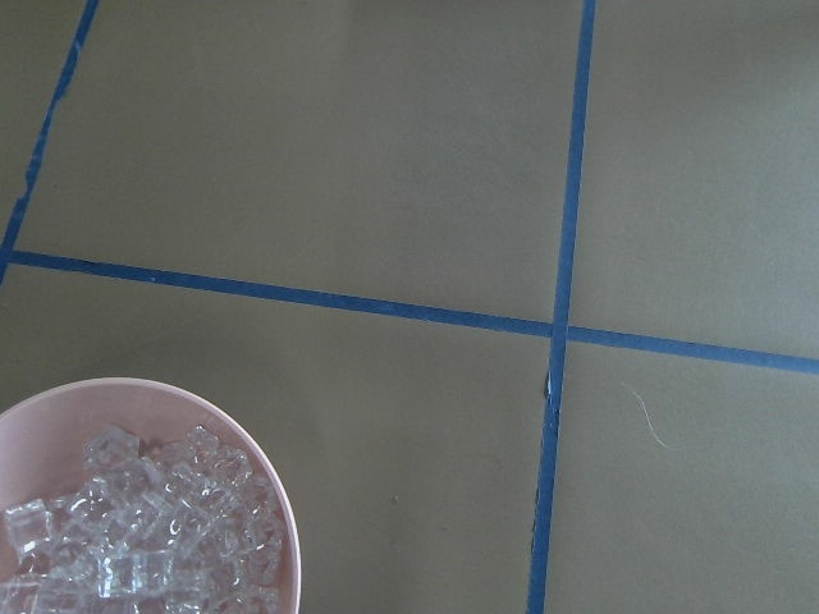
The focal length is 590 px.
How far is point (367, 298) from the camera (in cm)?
41.6
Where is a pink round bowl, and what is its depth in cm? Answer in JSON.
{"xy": [46, 429], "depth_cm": 32.6}
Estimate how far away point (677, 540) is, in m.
0.37
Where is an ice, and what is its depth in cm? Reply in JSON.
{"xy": [30, 527], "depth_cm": 33.8}
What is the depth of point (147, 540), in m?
0.34
